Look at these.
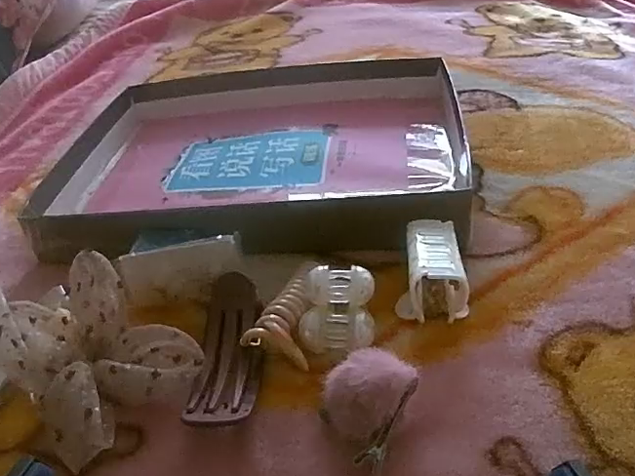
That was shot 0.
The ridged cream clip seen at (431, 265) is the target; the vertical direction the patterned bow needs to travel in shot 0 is up.
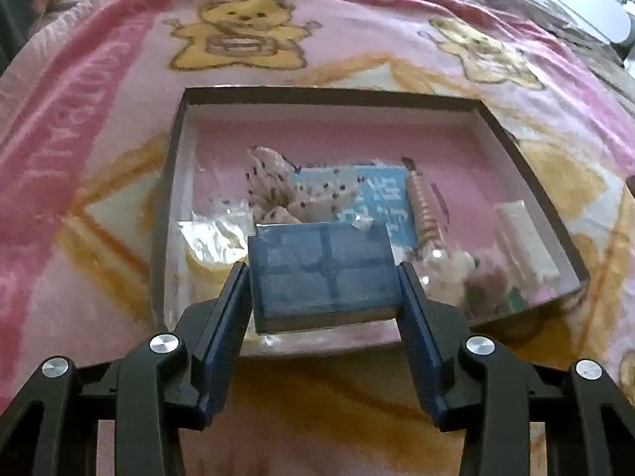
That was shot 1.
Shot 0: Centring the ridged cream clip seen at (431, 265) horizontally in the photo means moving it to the left.
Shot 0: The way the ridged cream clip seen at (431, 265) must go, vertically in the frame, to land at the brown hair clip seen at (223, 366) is down.
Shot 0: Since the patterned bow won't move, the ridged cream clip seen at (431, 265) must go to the left in the image to meet it.
